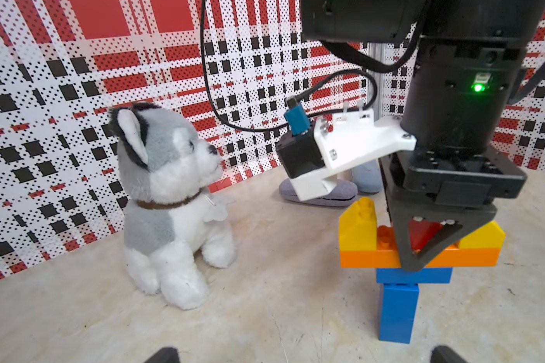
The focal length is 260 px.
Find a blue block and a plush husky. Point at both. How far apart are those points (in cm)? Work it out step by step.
Blue block: at (397, 303), depth ≈ 25.0 cm
Plush husky: at (170, 163), depth ≈ 29.1 cm
Offset across the image ≈ 27.2 cm
Depth offset = 29.1 − 25.0 = 4.1 cm
Distance = √(offset across the image² + depth offset²) = √(27.2² + 4.1²) = 27.5 cm
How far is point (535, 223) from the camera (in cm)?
41.4
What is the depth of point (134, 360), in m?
0.293
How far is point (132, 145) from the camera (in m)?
0.267
